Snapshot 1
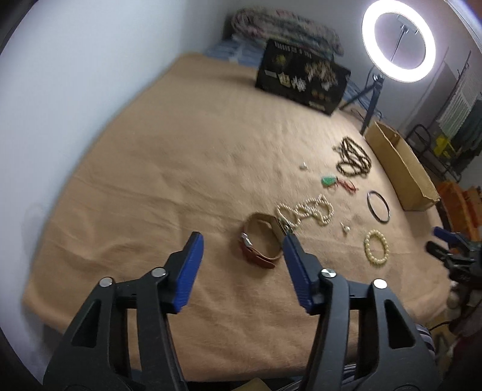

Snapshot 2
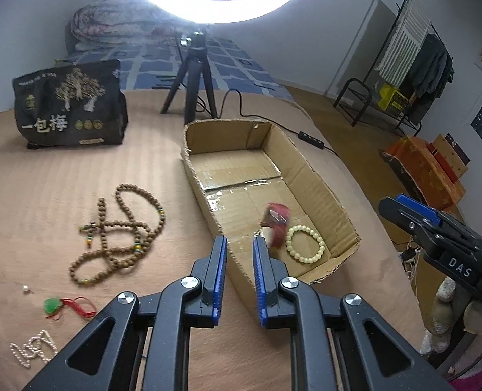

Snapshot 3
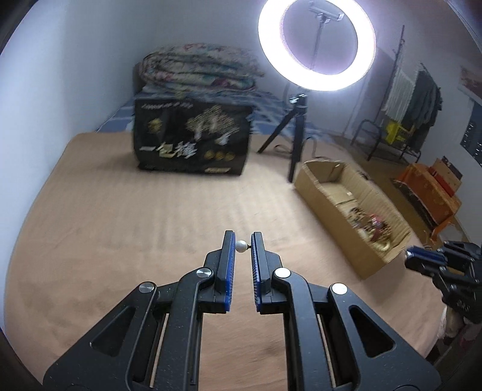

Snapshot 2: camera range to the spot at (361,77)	69.9 inches
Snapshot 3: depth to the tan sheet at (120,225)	9.6 inches
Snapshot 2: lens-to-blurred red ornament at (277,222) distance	8.9 inches
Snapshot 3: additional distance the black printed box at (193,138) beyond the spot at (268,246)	2.6 inches
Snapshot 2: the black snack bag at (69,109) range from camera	9.2 inches
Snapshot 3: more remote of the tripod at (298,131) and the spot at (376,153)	The spot at (376,153)
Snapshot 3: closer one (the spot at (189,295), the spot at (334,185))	The spot at (189,295)
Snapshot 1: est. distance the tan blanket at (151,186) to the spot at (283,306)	8.2 inches
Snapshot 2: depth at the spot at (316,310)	2.5 inches
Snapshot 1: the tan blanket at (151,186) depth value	8.4 inches
